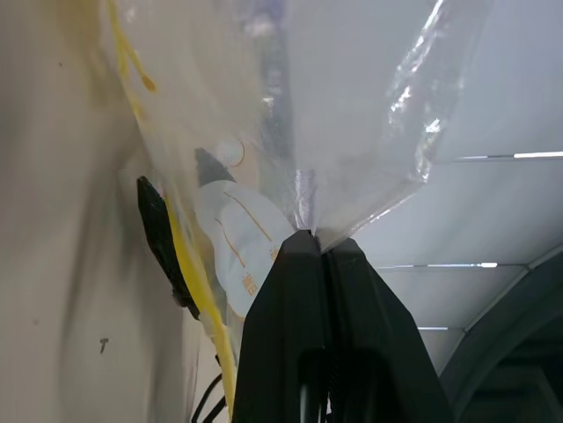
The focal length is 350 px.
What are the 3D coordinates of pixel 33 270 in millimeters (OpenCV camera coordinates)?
(-88, 20, 119)

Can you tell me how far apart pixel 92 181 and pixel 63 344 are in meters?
0.068

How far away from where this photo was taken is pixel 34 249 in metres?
0.119

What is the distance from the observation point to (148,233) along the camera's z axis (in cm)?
17.7

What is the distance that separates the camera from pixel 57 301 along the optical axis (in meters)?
0.131

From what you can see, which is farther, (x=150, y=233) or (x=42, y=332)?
(x=150, y=233)

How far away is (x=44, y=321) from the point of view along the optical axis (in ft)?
0.407

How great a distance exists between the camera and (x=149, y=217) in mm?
173

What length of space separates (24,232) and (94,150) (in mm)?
48

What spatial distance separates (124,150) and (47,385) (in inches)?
4.04

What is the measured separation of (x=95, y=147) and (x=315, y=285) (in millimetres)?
126

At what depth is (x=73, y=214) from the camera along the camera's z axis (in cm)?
14.1

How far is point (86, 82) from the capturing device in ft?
0.465

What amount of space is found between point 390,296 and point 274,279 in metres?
0.024

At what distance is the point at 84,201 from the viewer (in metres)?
0.147

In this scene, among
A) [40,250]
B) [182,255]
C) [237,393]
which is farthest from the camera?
[182,255]

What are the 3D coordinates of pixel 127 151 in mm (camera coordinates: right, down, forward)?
(-76, -30, 167)

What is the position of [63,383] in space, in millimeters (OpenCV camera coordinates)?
(-87, 67, 133)

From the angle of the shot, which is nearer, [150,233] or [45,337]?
[45,337]

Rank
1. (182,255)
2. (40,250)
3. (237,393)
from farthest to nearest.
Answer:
(182,255)
(40,250)
(237,393)

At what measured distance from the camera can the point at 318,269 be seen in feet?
0.241
